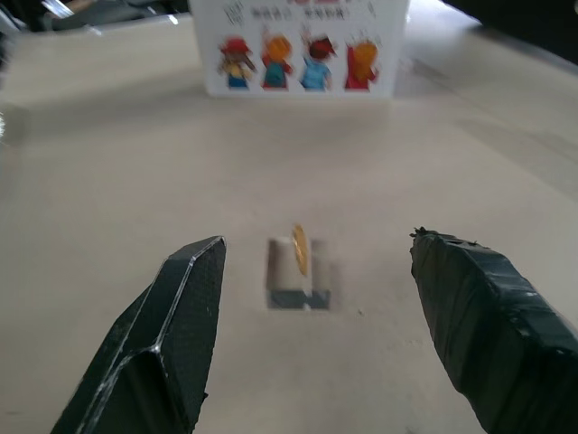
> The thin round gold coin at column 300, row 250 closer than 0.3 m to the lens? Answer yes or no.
Yes.
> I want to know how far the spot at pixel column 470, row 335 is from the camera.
0.072 m.
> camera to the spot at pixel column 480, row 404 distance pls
0.069 m.
